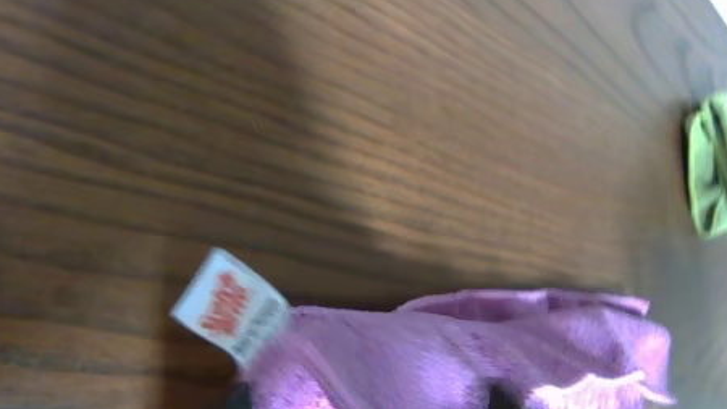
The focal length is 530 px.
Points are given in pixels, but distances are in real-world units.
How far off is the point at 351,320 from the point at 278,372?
0.102 feet

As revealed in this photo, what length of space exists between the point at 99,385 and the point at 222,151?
0.220ft

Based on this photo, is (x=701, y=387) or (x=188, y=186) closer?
(x=188, y=186)

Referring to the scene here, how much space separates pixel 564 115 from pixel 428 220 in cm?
12.4

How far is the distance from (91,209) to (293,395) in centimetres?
7.3

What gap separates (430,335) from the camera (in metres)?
0.18

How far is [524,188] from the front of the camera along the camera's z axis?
252 mm

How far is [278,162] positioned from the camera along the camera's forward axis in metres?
0.16

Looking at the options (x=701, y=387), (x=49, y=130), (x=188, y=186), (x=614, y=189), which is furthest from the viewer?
(x=701, y=387)

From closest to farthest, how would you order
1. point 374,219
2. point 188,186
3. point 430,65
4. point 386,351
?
point 188,186, point 386,351, point 374,219, point 430,65

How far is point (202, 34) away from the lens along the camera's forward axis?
145 millimetres

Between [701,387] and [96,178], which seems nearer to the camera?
[96,178]

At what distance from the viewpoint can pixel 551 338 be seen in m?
0.24

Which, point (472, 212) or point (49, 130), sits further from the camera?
point (472, 212)

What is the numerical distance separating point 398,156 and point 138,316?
0.10 meters

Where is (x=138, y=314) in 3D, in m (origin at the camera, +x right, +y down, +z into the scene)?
(-0.056, 0.028, 0.130)

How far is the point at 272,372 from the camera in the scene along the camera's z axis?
0.15 metres

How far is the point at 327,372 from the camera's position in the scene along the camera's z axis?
0.15m

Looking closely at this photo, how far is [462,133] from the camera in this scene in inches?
8.70

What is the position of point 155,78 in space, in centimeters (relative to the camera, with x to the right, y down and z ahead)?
(-5.3, -3.2, 13.5)

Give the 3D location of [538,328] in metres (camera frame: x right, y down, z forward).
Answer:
(0.080, 0.057, 0.238)

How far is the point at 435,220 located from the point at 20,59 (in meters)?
0.14

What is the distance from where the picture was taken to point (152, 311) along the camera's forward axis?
133 mm
